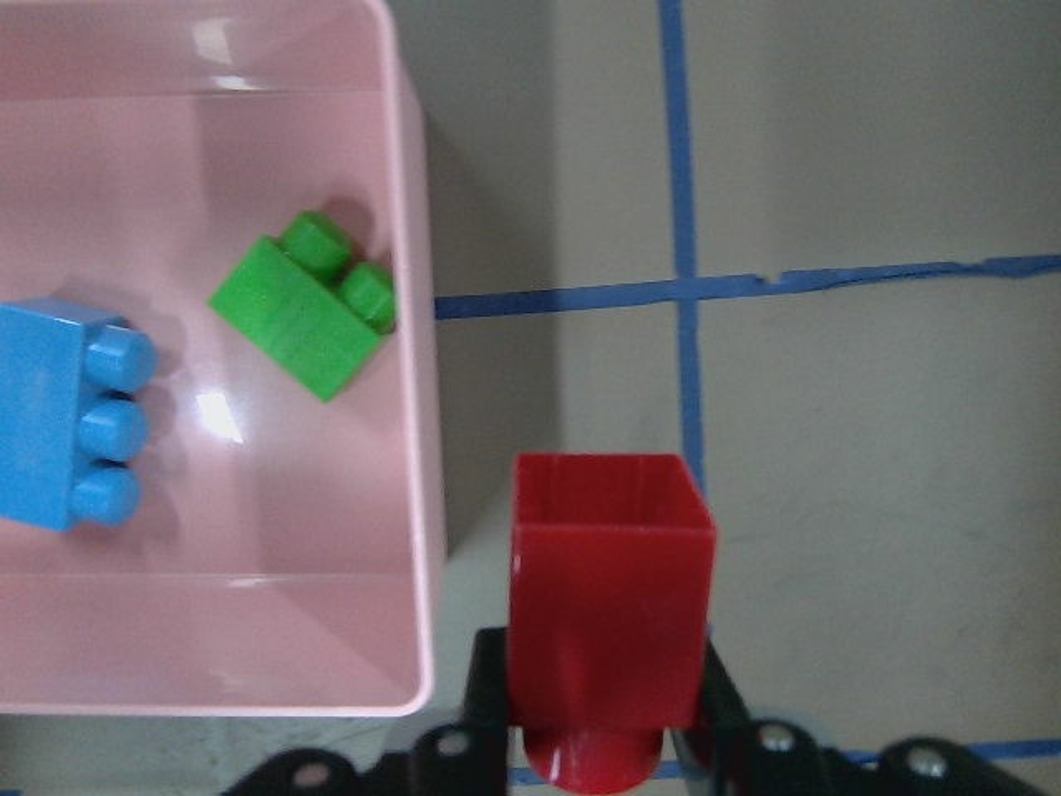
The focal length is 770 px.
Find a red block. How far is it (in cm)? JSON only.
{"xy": [614, 529], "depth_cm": 12.0}
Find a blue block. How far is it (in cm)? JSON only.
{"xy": [72, 360], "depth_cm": 31.8}
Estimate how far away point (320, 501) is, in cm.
36.3
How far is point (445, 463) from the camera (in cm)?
36.2
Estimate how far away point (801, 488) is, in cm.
35.9
